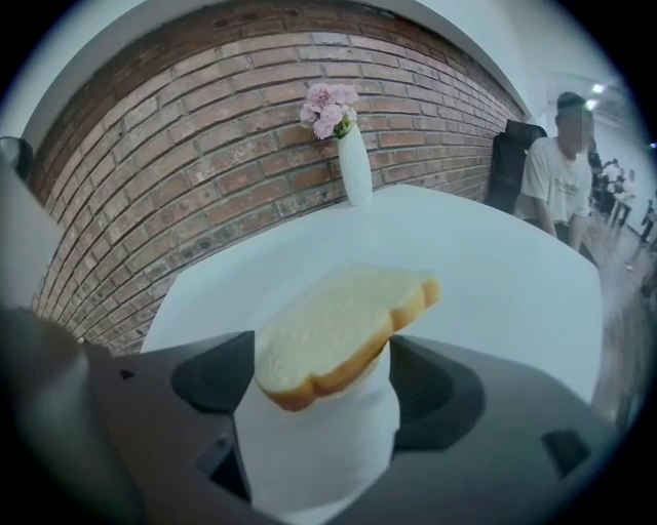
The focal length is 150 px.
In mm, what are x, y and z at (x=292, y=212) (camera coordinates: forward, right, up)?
(423, -90, 137)

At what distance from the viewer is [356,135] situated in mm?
288

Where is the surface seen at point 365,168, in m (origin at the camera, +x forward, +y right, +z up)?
(0.334, 0.102, 0.223)

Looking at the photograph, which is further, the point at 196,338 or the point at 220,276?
the point at 220,276

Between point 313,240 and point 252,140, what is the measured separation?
0.29 meters

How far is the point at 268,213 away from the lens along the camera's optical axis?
40.1 cm

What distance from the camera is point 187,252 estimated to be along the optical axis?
35.9 cm

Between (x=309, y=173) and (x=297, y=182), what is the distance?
40 mm

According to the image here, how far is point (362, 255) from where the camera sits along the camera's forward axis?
0.24 m

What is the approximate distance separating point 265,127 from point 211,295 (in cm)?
39.2

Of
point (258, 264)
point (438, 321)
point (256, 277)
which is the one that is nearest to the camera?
point (438, 321)

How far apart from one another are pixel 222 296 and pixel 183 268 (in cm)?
28.0

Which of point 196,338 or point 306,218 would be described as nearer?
point 196,338

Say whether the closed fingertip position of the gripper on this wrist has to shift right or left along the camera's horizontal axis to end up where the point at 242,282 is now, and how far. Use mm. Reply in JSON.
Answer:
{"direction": "left", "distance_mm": 139}

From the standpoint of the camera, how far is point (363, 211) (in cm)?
36.5

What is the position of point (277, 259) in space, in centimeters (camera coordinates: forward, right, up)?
(28.7, -8.7, 0.2)

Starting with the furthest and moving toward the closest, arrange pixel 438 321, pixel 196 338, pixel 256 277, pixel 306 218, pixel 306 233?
pixel 306 218
pixel 306 233
pixel 256 277
pixel 196 338
pixel 438 321

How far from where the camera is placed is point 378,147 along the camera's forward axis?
0.40 m

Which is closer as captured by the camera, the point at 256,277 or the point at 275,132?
the point at 256,277

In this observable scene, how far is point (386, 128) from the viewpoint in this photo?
0.38 metres

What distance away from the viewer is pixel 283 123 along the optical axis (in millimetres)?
297

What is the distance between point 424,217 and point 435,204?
0.09 m

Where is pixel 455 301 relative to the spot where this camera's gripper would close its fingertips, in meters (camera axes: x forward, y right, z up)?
(0.032, 0.153, 0.008)

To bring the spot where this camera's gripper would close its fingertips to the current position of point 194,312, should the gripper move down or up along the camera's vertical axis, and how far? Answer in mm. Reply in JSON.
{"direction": "down", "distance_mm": 39}

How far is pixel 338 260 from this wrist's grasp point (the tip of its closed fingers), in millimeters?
151

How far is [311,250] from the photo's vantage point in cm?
28.4

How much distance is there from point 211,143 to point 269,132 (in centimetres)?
14.0
